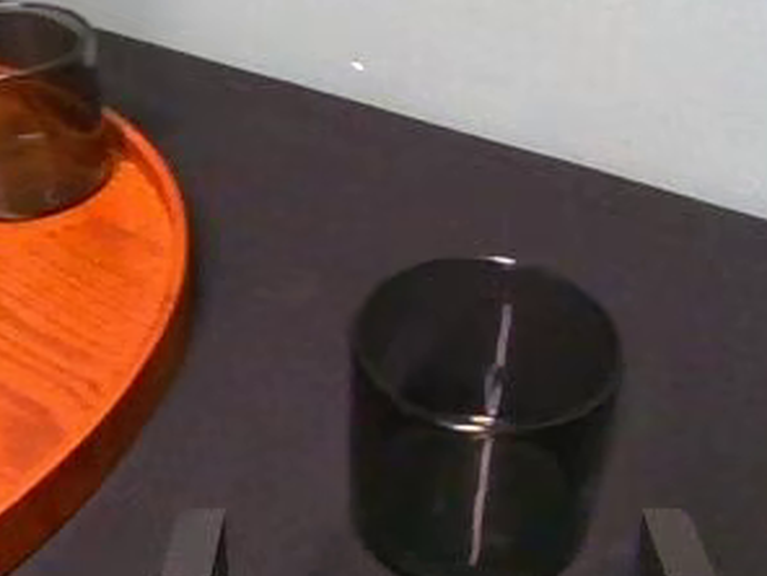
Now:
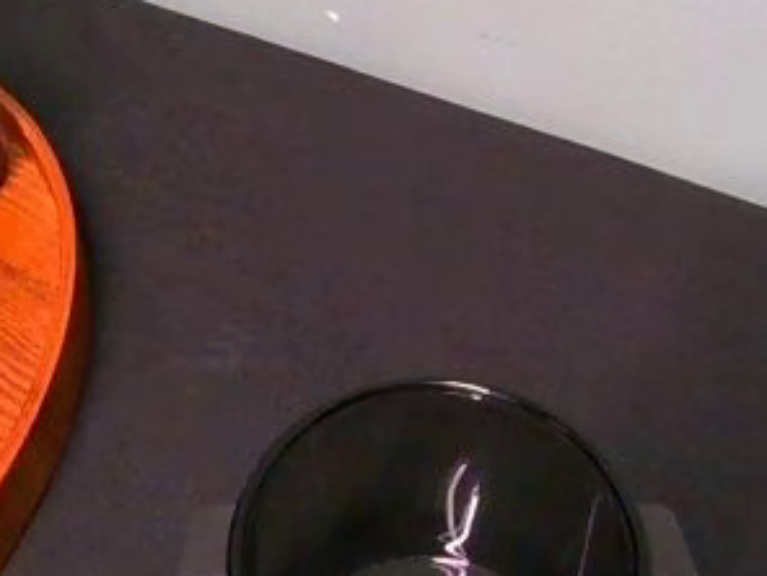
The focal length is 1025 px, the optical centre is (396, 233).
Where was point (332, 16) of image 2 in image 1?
[357, 66]
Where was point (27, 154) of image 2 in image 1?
[130, 157]
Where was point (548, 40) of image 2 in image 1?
[534, 78]
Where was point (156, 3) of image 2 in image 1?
[213, 60]
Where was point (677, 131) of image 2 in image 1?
[635, 147]
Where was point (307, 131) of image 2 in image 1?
[345, 148]
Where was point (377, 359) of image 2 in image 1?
hidden
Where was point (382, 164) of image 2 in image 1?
[406, 171]
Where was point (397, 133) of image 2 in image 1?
[416, 151]
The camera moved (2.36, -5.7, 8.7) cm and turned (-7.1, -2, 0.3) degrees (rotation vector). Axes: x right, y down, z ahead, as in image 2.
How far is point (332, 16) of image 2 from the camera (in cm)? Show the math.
Match in image 1: (357, 66)
Lens distortion: small
With the camera's turn undone = (357, 66) rotated by (7.1, 2, -0.3) degrees = (391, -67)
Parallax in y = -67 − 16 = -83 px
Pixels from centre = -67 − 233 = -300 px
Depth = (focal length × move down − pixels from centre × move ahead) ÷ parallax = (1025 × (-5.7) − (-300) × 8.7) ÷ (-83) = (-5842.5 − (-2610)) ÷ (-83) = -3232.5 ÷ (-83) = 38.9 cm
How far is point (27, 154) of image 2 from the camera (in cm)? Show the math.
Match in image 1: (130, 157)
Lens distortion: small
With the camera's turn undone = (130, 157) rotated by (7.1, 2, -0.3) degrees = (163, 30)
Parallax in x = 163 − 27 = 136 px
Pixels from centre = 163 − 396 = -233 px
Depth = (focal length × move right − pixels from centre × move ahead) ÷ parallax = (1025 × 2.36 − (-233) × 8.7) ÷ 136 = (2419 − (-2027.1)) ÷ 136 = 4446.1 ÷ 136 = 32.7 cm
